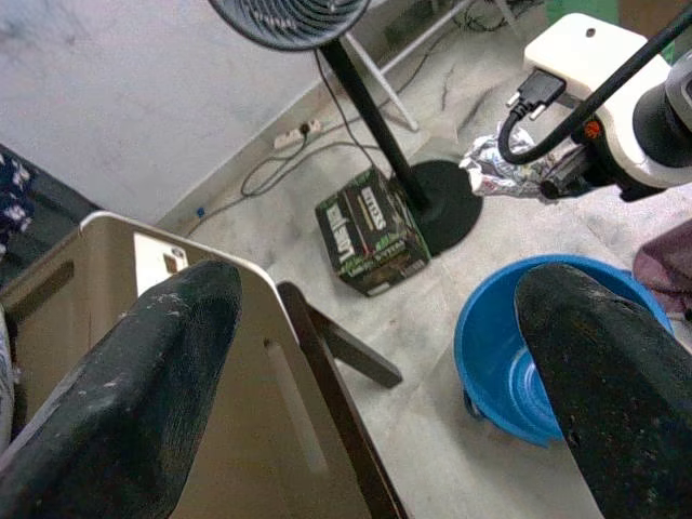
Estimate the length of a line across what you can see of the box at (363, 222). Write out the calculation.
Real size ≈ 25.8 cm
Opposite edges: (345, 186), (394, 285)
Apparent size = √((394 - 345)² + (285 - 186)²) = 110 px
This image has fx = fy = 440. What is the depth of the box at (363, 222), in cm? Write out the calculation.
Depth = focal length · real size / apparent size = 440 · 25.8 / 110 = 103.2 cm
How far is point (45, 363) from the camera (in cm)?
33.2
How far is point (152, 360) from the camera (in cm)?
6.0
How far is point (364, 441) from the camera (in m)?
0.44
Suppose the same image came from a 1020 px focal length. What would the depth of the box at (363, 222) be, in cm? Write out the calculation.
Depth = focal length · real size / apparent size = 1020 · 25.8 / 110 = 239.2 cm
